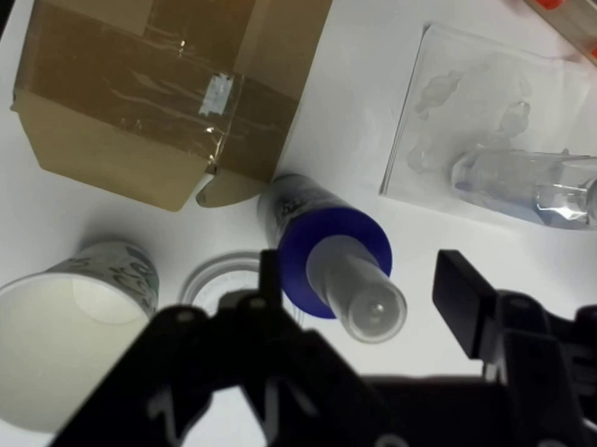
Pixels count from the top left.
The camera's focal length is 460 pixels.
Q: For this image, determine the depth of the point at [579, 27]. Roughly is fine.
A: Around 12in
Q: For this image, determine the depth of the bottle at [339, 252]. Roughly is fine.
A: Around 7in
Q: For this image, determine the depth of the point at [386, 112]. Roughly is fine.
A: Around 13in
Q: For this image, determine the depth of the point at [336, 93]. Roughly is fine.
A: Around 12in
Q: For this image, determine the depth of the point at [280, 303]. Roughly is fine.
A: Around 5in
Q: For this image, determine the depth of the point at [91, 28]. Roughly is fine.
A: Around 9in
